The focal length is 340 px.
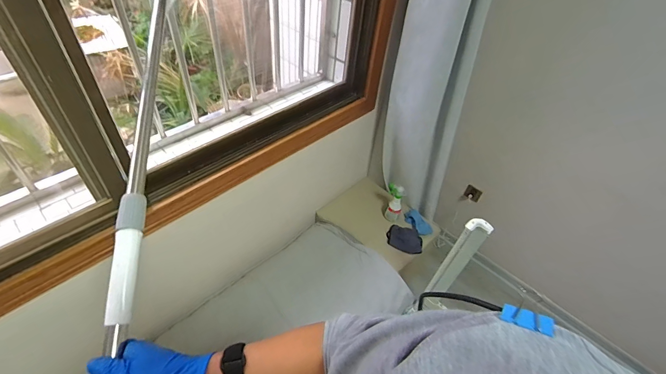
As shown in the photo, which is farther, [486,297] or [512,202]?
[486,297]

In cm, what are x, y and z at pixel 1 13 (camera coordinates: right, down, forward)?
(-54.0, -28.2, 55.2)

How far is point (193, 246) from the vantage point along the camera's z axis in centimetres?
142.6

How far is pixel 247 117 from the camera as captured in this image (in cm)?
129.9

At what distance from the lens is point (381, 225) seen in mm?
1818

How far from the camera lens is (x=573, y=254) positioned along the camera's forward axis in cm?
159.4

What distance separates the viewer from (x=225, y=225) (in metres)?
1.52

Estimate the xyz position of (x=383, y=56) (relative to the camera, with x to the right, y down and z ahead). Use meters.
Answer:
(0.195, -0.505, 1.315)

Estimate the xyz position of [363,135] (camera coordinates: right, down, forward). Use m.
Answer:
(0.151, -0.256, 1.677)

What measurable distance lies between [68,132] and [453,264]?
107.7cm

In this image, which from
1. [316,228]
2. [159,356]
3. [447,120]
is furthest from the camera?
[316,228]

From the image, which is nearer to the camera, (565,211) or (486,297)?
(565,211)

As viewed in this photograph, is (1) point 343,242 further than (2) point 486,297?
No

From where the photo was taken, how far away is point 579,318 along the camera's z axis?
5.655ft

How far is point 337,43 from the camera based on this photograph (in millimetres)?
1406

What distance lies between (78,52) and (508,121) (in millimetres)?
1469

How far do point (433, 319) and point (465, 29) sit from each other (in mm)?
1082

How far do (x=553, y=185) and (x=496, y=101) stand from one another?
44.0 cm

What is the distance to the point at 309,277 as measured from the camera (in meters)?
1.32

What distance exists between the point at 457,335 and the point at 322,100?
1160mm

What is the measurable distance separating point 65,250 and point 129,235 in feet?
1.90

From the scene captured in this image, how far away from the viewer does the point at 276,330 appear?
1.22 meters

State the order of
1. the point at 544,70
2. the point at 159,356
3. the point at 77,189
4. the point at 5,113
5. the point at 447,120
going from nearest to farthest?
the point at 159,356
the point at 77,189
the point at 544,70
the point at 447,120
the point at 5,113
